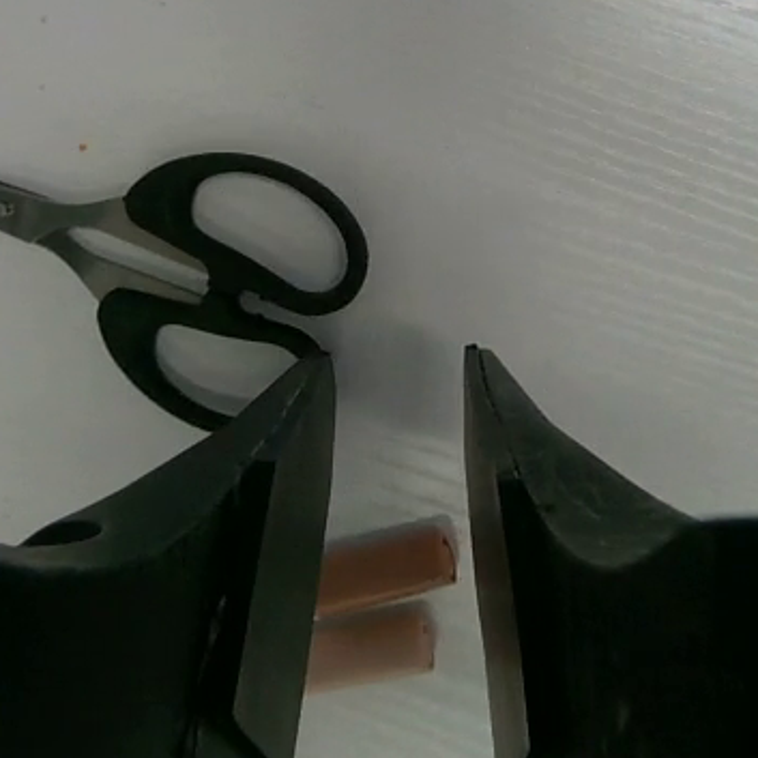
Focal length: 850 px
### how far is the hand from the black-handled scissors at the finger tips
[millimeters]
66

